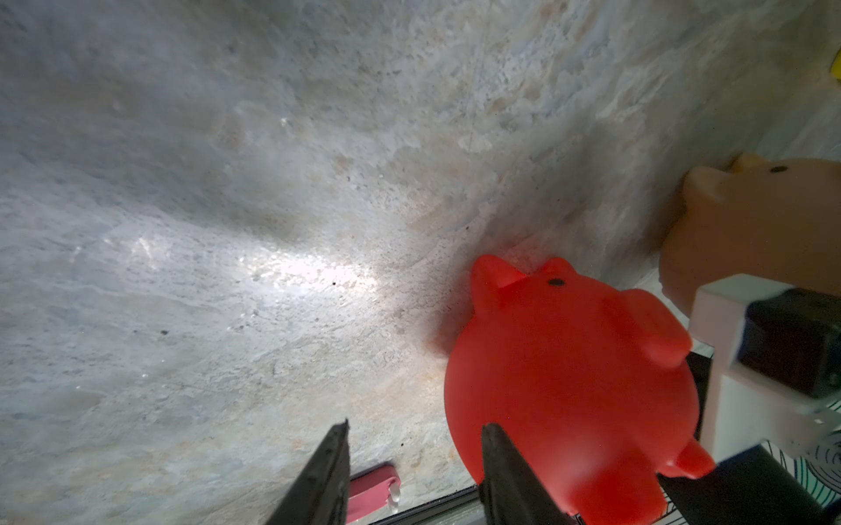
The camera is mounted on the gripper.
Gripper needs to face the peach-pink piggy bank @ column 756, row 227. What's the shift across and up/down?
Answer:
The in-plane displacement between the gripper axis and the peach-pink piggy bank @ column 756, row 227 amounts to 0.197 m to the right and 0.031 m up.
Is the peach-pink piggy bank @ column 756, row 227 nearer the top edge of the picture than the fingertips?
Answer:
Yes.
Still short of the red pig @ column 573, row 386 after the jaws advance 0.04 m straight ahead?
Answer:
no
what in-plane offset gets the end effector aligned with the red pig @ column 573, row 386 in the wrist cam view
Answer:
Before approaching the red pig @ column 573, row 386, the arm must first move 0.060 m to the right and 0.000 m up.
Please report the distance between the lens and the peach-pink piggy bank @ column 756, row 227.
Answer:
The distance between the lens and the peach-pink piggy bank @ column 756, row 227 is 0.169 m.
